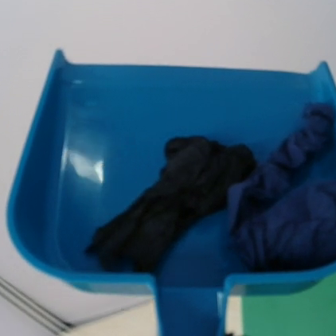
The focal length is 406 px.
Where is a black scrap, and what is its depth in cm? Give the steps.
Position in the image: (172, 193)
Opposite edges: (124, 264), (220, 143)
Size in the image = √((220 − 124)² + (264 − 143)²) = 154 px
Real size ≈ 5.8 cm
Distance = focal length × real size / size in the image = 406 × 5.8 / 154 = 15.3 cm
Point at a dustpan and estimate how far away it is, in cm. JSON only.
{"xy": [93, 152], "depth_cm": 15.7}
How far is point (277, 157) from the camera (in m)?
0.153
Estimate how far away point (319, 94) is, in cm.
17.0
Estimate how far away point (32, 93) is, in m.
0.615
